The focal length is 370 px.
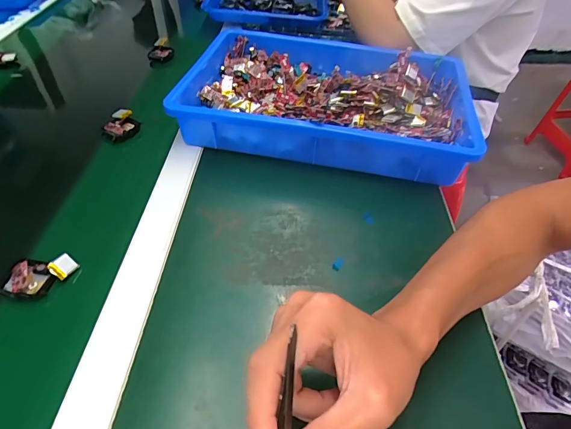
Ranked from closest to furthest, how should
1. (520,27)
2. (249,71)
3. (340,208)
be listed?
1. (340,208)
2. (249,71)
3. (520,27)

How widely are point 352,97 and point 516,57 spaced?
0.46 metres

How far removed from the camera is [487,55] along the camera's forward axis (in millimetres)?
718

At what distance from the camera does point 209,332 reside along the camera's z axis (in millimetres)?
315

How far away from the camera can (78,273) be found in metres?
0.36

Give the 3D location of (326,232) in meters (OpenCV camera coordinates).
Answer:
(0.045, 0.019, 0.406)

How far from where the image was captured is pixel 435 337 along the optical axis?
0.26 meters

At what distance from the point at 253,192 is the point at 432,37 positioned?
0.44 m

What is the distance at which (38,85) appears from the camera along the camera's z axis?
2.00m

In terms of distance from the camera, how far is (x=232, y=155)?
48.3 cm

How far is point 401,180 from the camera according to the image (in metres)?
0.46

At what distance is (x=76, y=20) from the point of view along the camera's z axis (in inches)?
43.07

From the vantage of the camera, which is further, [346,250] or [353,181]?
[353,181]

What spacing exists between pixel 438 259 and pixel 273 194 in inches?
7.62

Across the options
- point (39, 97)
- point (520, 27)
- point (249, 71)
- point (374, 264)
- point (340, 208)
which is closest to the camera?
point (374, 264)

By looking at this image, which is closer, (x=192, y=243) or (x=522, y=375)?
(x=192, y=243)

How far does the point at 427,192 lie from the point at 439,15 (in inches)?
12.78

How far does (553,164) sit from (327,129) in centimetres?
167.7

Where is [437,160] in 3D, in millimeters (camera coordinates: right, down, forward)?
(170, -60, 418)

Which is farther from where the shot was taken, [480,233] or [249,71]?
[249,71]

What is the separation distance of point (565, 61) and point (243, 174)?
2597 mm

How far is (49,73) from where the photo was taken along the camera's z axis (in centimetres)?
204.4

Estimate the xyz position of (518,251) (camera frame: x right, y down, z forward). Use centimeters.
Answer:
(20.5, 3.2, 32.9)
